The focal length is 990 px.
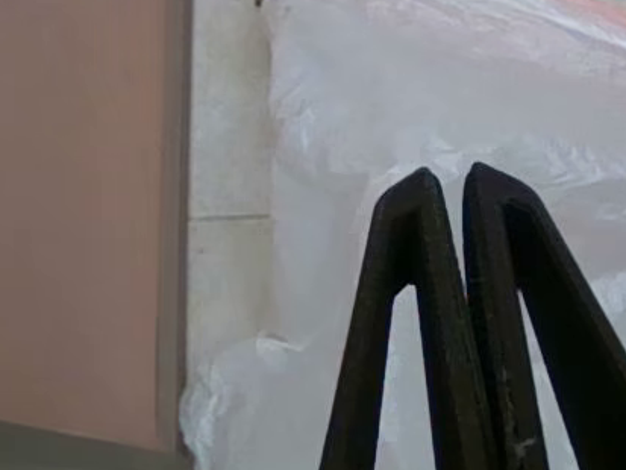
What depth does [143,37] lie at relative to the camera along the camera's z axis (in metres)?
0.63

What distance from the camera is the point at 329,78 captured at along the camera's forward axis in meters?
0.60

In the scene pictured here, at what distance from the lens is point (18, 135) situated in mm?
428

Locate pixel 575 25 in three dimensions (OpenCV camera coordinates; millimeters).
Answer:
(175, -140, 657)

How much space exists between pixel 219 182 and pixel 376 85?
17.4cm

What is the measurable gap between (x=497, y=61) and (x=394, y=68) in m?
0.07

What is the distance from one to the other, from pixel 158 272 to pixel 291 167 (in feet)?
0.39

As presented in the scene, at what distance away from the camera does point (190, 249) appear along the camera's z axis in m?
0.71

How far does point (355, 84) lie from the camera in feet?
1.96

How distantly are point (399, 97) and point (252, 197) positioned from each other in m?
0.17

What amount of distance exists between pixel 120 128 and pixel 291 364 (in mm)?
169

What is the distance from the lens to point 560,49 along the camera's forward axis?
644mm

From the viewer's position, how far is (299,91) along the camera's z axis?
0.58m

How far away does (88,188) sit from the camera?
0.51 m

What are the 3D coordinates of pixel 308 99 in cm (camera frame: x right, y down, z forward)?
(-0.3, -7.8, 57.7)

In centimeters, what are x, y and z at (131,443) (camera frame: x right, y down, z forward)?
(-10.0, 11.5, 55.1)

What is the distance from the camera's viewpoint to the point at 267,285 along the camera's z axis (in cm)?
69.6
